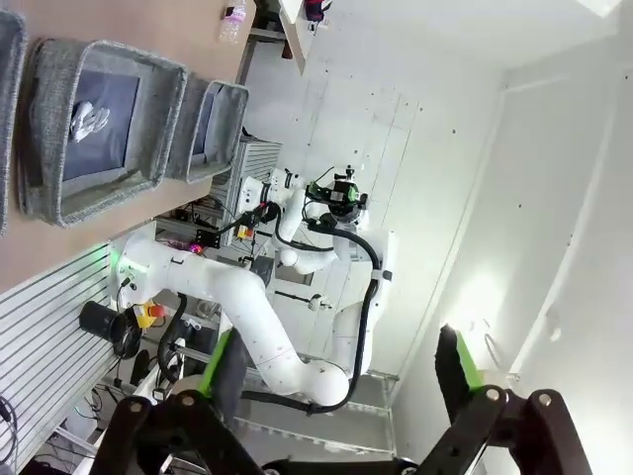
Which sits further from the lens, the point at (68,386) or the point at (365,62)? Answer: point at (365,62)
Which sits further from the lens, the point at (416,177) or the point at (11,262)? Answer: point at (416,177)
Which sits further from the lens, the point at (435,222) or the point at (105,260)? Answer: point at (435,222)
